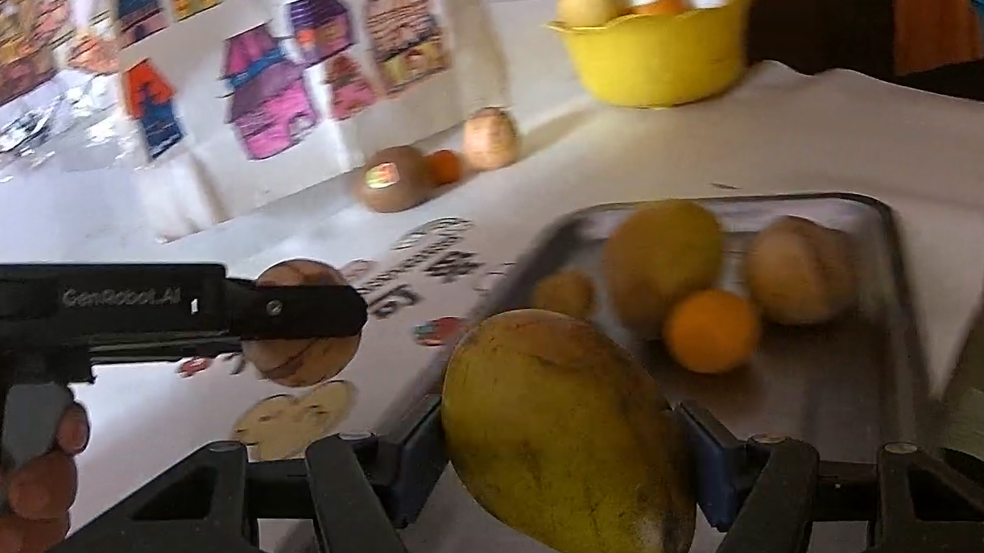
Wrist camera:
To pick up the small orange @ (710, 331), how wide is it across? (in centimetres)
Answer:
3.7 centimetres.
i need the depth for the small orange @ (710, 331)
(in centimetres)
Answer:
21.9 centimetres.
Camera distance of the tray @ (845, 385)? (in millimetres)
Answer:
202 millimetres.
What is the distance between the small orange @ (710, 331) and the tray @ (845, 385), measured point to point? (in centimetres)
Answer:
5.6 centimetres.
